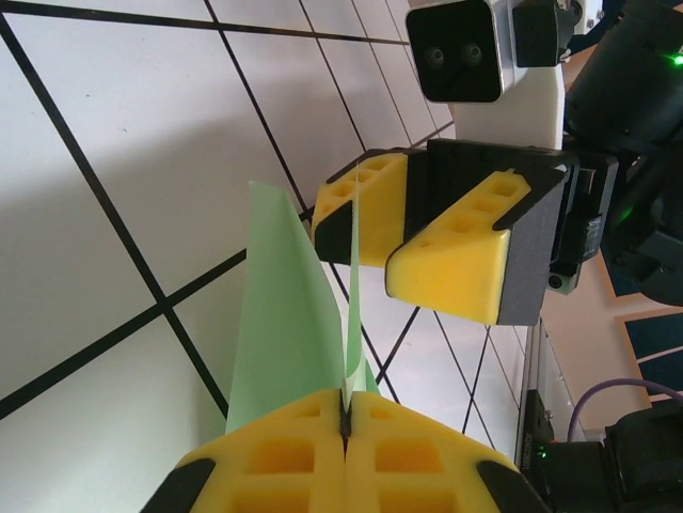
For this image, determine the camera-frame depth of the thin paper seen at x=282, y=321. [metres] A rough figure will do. 0.17 m
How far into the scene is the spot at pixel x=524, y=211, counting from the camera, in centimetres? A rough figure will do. 14 cm
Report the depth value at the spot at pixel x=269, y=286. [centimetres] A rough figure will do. 17 cm
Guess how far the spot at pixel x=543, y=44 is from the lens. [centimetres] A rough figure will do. 16 cm
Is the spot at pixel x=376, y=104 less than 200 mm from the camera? no
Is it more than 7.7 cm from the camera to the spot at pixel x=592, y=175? yes
